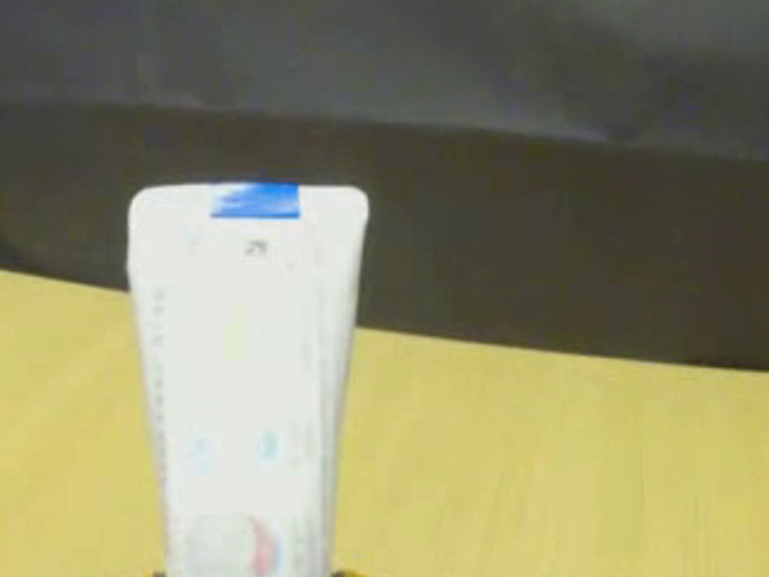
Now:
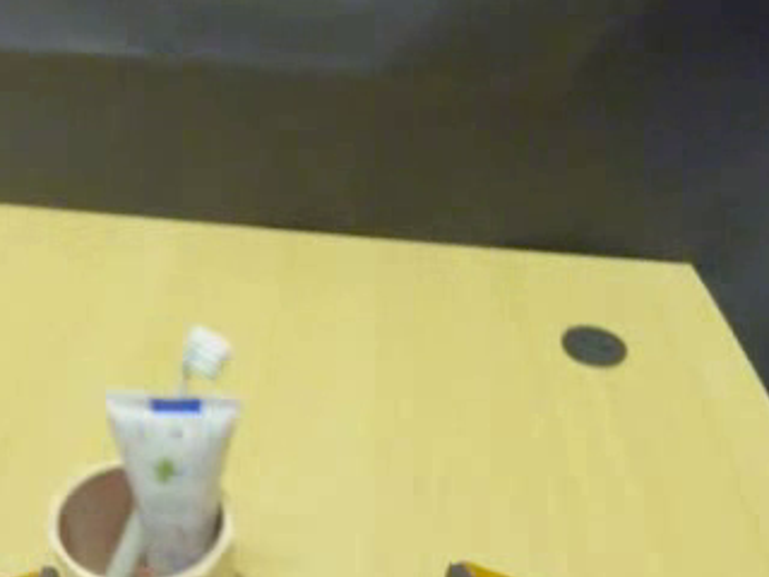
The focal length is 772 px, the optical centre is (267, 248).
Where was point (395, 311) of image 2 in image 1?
out of view
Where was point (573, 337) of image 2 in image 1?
out of view
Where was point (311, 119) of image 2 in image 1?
out of view
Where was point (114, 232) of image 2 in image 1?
[528, 371]
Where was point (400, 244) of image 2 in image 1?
out of view
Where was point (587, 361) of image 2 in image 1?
out of view
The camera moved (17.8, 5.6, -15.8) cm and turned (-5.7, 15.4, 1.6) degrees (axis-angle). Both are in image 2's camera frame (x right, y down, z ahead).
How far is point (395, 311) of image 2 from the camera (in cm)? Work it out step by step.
Same point in image 1: out of view, so can't triangulate
Depth by eye ≈ 59.5 cm
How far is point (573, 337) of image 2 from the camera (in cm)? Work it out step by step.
Same point in image 1: out of view, so can't triangulate
Depth by eye ≈ 56.9 cm
